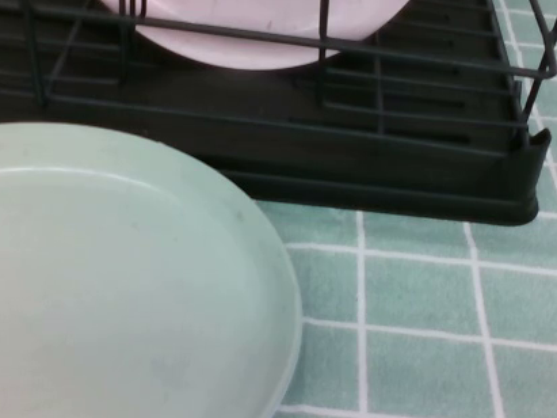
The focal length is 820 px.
<question>How much distance separates the camera from the point at x=535, y=114, in m? Number only.</question>
<answer>0.430</answer>
<question>Depth estimate for the point at x=232, y=145, please. Measure in m. Number only.</question>
<answer>0.369</answer>
<question>Please tell me the depth of the point at x=321, y=190 as seen from the camera. Measure in m. Number only.</question>
<answer>0.362</answer>
<question>Which is more close to camera, the point at x=266, y=44 or the point at x=110, y=147?</question>
<answer>point at x=110, y=147</answer>
<question>I'd like the distance from the camera to the point at x=279, y=193. Measure in m. Number only.</question>
<answer>0.364</answer>
<question>I want to know how far the point at x=480, y=251 is from the camera. Measure in m. Number only.</question>
<answer>0.352</answer>
<question>Compute the norm of the vector from the point at x=480, y=251 to the point at x=110, y=147. Measure in m. Number only.</question>
<answer>0.165</answer>
